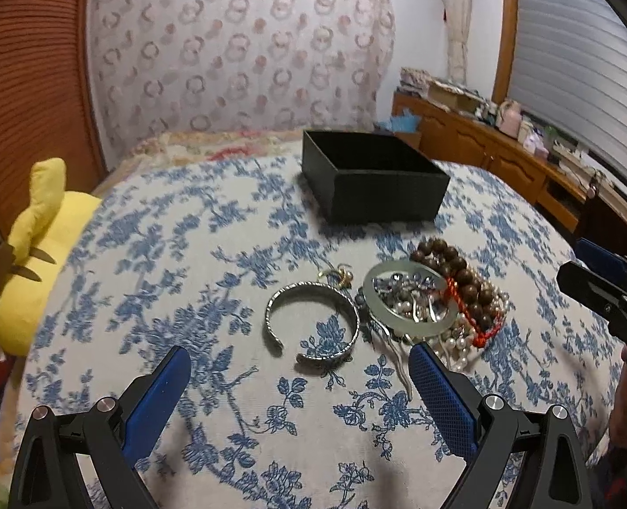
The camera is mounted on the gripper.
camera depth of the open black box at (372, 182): 9.1 inches
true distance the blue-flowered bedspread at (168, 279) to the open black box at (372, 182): 7.4 inches
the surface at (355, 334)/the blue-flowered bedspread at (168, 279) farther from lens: the blue-flowered bedspread at (168, 279)
